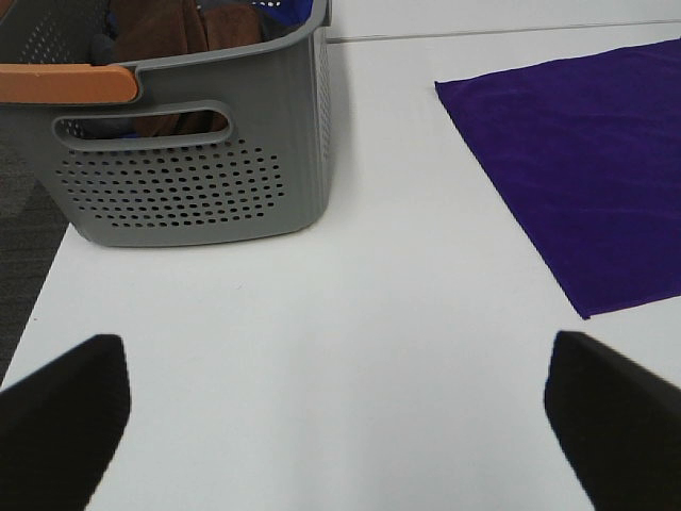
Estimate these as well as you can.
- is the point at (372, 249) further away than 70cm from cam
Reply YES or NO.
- NO
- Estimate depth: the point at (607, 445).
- 9.9cm
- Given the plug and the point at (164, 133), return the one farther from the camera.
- This image doesn't seem to have a plug in it.
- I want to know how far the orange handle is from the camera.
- 31.3cm
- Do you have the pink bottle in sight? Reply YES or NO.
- NO
